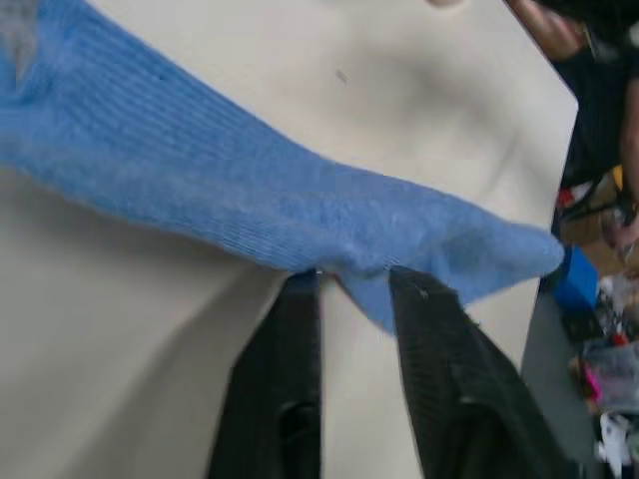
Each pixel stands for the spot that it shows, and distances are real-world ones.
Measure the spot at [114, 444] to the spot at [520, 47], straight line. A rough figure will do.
60 centimetres
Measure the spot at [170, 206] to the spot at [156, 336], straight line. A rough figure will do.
3 centimetres
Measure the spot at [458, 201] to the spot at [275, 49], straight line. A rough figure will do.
11 centimetres
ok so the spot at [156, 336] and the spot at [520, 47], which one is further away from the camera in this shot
The spot at [520, 47]
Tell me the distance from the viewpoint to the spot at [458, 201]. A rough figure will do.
14 centimetres
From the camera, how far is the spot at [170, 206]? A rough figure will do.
9 centimetres
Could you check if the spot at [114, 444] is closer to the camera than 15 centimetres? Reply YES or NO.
YES
